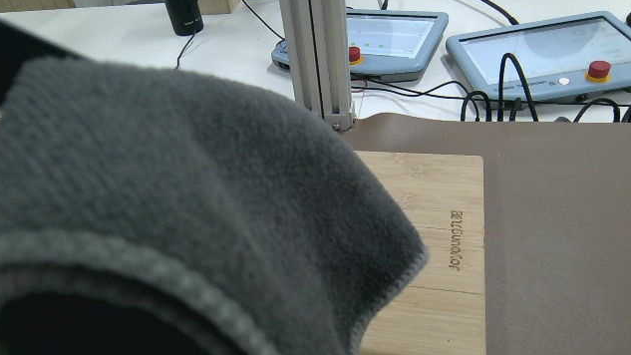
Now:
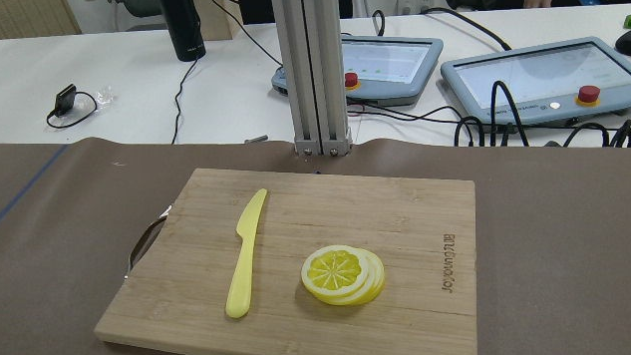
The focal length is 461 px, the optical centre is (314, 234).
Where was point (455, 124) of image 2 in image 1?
[460, 100]
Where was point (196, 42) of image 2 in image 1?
[193, 16]
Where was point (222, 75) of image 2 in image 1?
[221, 50]
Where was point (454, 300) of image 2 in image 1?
[461, 278]
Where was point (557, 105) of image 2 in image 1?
[566, 81]
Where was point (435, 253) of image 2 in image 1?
[442, 230]
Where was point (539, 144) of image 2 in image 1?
[549, 119]
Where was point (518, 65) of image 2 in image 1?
[526, 40]
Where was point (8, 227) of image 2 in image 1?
hidden
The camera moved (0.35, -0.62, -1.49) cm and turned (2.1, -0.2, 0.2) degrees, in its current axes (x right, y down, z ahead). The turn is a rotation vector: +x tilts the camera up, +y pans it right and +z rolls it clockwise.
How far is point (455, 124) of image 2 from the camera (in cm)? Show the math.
Match in image 1: (460, 100)
Lens distortion: small
Corrected for the turn = (460, 100) rotated by (-2.1, 0.2, -0.2) degrees = (460, 117)
Shift in y = 117 - 124 = -7 px, too small to triangulate
Depth ≈ 77.0 cm
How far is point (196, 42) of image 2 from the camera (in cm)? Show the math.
Match in image 1: (193, 16)
Lens distortion: small
Corrected for the turn = (193, 16) rotated by (-2.1, 0.2, -0.2) degrees = (196, 37)
Shift in y = 37 - 42 = -5 px, too small to triangulate
Depth ≈ 107.9 cm
